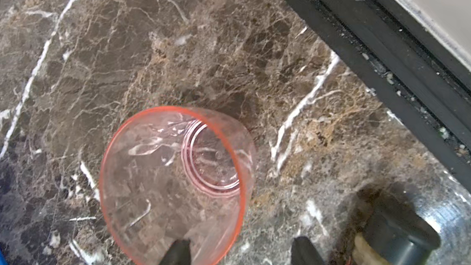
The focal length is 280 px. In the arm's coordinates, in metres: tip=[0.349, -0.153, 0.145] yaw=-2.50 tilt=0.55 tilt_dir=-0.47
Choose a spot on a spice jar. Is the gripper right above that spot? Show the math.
Spice jar: pixel (387, 262)
Where the gripper would land: (282, 164)
Error right in the picture ≈ 0.067 m
Error up in the picture ≈ -0.044 m
Picture right, in the arm's axes = (cos(yaw), sin(yaw)) = (cos(-2.50), sin(-2.50)) = (-0.801, -0.598)
Picture up, in the arm's axes = (-sin(yaw), cos(yaw)) = (0.598, -0.801)
Move = error right × picture right + error up × picture up = 0.067 × (-0.801, -0.598) + (-0.044) × (0.598, -0.801) = (-0.080, -0.005) m
New position = tip + move = (0.349, -0.153) + (-0.080, -0.005) = (0.269, -0.158) m
Distance to move = √((-0.080)² + (-0.005)²) = 0.080 m
Lined up (within 0.02 m)? 0.080 ≥ 0.02, so no
